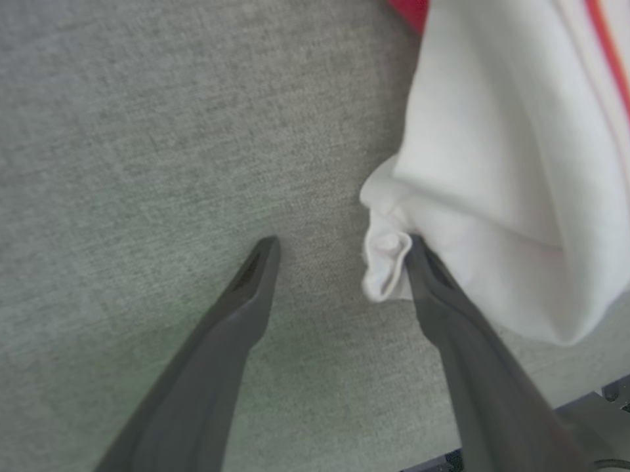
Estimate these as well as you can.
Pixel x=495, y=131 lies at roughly 0.068 m from the camera.
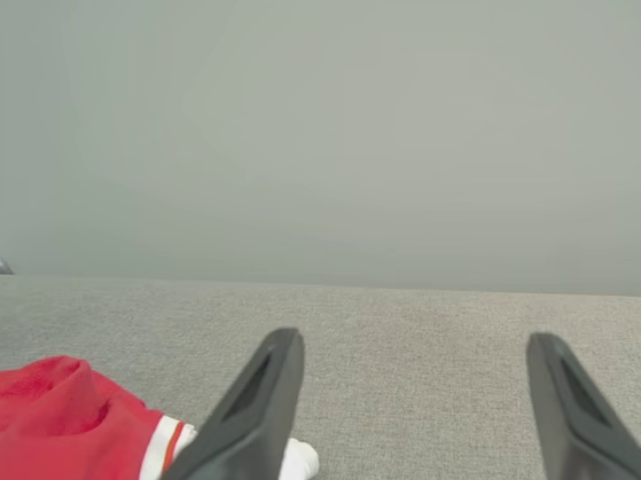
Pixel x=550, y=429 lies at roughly 0.084 m from the camera.
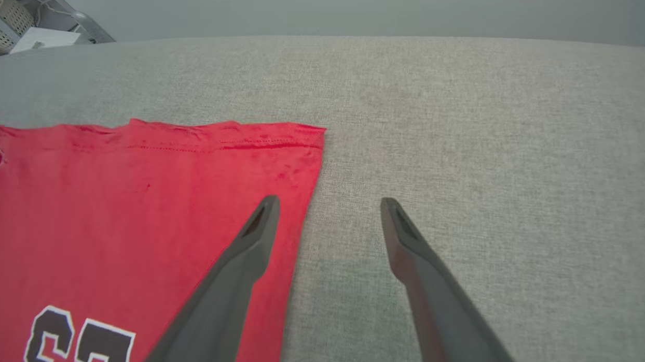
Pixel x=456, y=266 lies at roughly 0.150 m from the camera.
